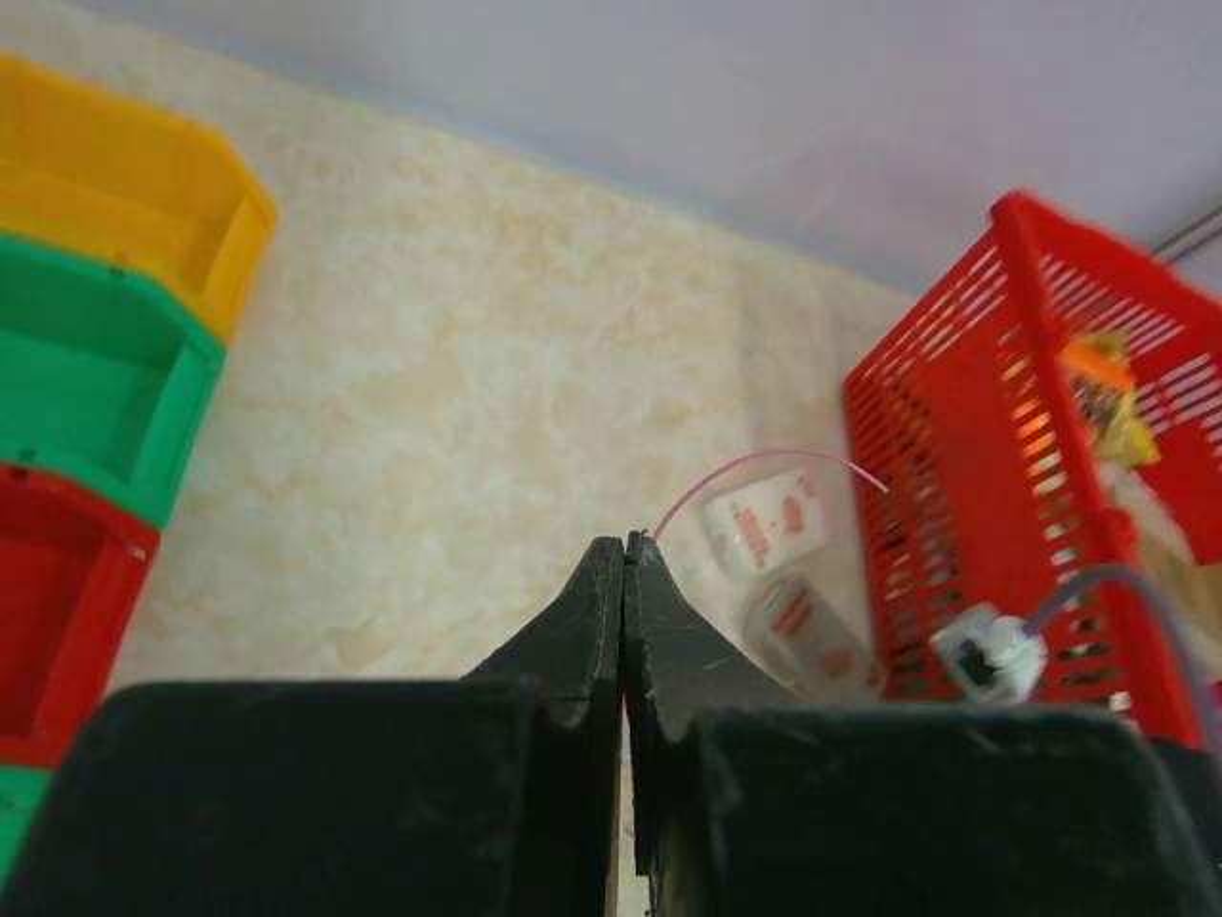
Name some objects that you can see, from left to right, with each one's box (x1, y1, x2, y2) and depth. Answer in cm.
- yellow plastic bin: [0, 55, 277, 346], 47.4 cm
- red plastic bin: [0, 464, 158, 770], 38.7 cm
- green plastic bin: [0, 235, 223, 527], 44.1 cm
- white small box: [701, 468, 829, 579], 59.1 cm
- white small box: [743, 577, 886, 701], 56.2 cm
- red plastic basket: [844, 193, 1222, 747], 57.6 cm

